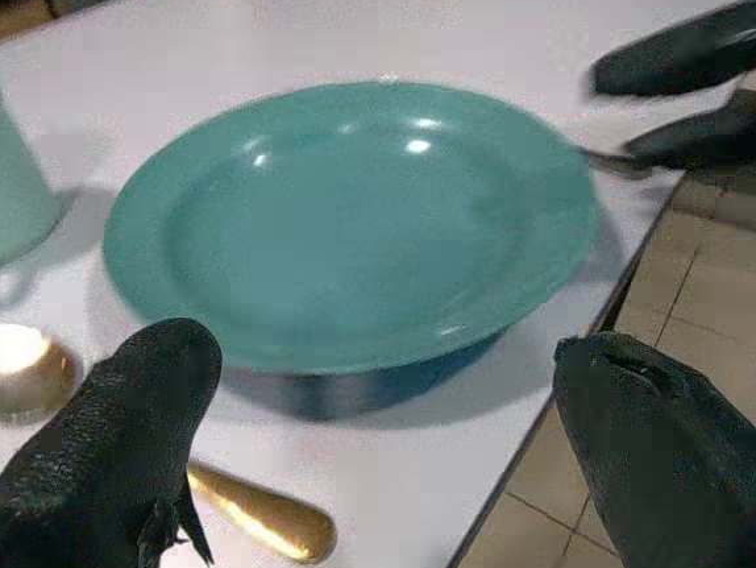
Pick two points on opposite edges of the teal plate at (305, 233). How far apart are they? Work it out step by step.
Real size: about 21.1 cm
Opposite edges: (107, 266), (590, 188)
Size in pixels = sqrt((590 - 107)^2 + (266 - 188)^2) = 489 px
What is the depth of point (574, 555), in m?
0.779
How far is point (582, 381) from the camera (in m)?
0.091
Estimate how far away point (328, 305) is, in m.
0.239
